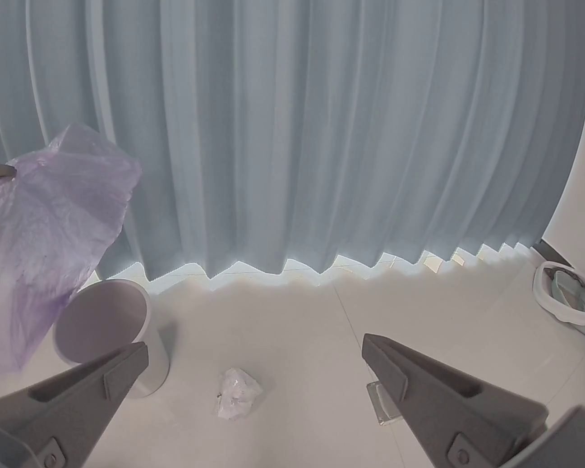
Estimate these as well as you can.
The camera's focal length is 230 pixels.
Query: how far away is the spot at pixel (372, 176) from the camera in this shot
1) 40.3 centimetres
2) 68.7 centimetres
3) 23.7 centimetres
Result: 2)
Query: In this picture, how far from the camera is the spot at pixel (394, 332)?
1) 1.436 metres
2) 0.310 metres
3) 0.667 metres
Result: 3)
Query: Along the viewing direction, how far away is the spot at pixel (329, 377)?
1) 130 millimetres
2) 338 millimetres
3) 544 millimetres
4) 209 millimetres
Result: 3)
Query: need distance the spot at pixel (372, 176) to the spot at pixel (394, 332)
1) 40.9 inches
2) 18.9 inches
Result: 2)
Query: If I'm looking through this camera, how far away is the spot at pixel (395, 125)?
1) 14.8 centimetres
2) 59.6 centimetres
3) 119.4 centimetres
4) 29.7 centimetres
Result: 2)
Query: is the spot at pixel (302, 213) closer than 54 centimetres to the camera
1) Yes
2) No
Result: 2)
